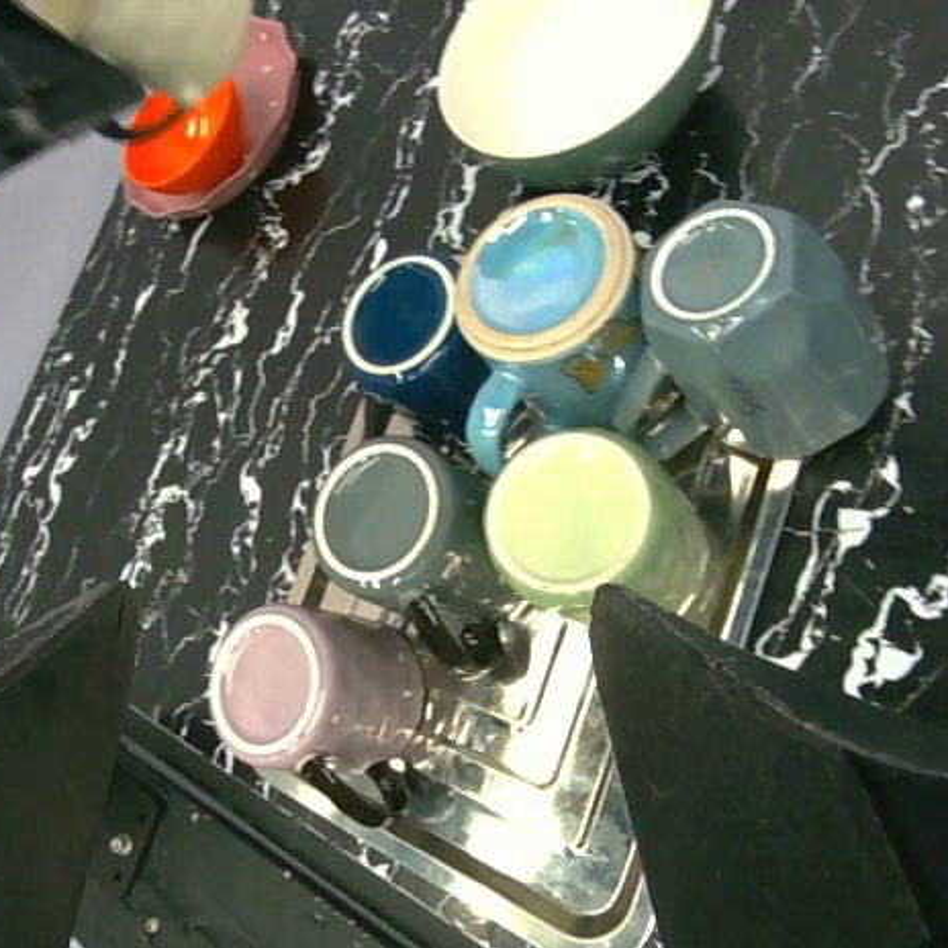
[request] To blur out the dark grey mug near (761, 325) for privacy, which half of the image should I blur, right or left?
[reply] right
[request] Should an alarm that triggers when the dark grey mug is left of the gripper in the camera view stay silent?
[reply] yes
